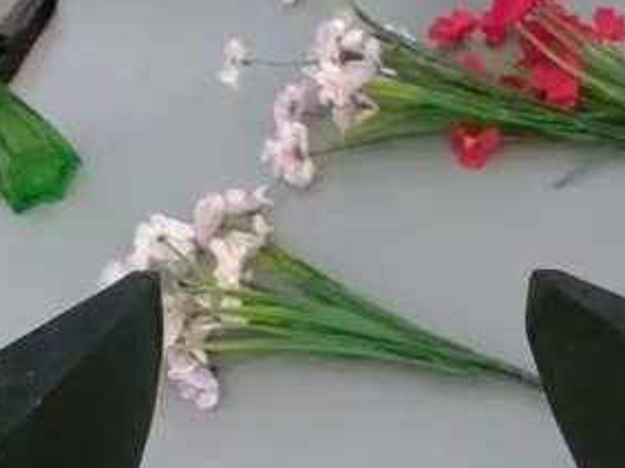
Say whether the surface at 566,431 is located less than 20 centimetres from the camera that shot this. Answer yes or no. Yes.
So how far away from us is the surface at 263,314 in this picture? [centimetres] 36.7 centimetres.
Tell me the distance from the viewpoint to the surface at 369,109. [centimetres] 43.5 centimetres.
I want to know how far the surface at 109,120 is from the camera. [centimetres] 51.7 centimetres.
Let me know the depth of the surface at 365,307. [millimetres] 367 millimetres.
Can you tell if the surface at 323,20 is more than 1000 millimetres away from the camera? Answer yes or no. No.
